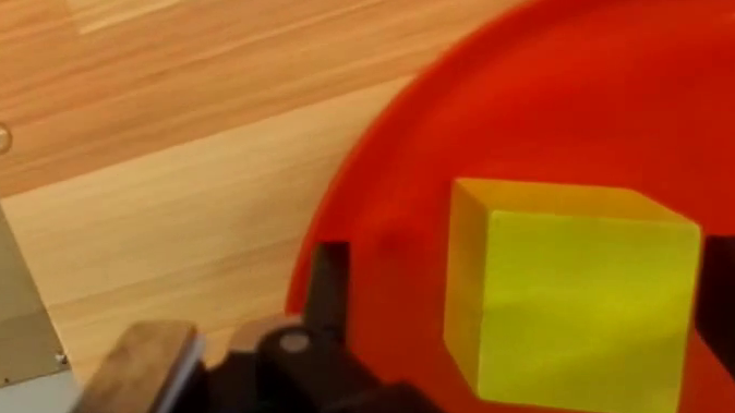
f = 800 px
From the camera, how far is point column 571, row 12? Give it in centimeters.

~17.0 cm.

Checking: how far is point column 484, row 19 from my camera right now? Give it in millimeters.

~183 mm.

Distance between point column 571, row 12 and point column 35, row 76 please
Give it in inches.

~5.2 in.

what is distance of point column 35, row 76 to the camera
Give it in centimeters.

~20.3 cm.

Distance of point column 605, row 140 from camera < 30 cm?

Yes.

